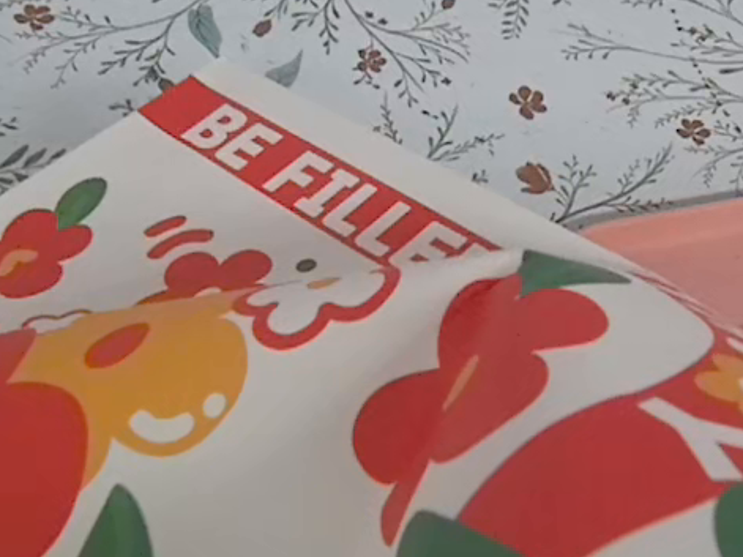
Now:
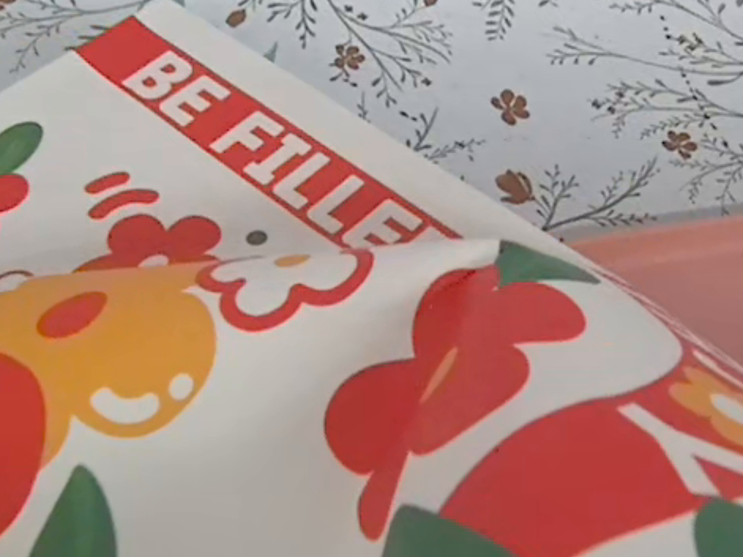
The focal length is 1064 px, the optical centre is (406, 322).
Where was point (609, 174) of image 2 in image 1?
[626, 162]
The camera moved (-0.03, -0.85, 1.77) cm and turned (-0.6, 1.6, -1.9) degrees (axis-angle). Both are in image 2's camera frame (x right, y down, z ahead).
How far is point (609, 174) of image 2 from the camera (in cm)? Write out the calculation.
Same point in image 1: (626, 162)
Lens distortion: small, but non-square pixels can throw off triangulation
Depth ~ 43.8 cm
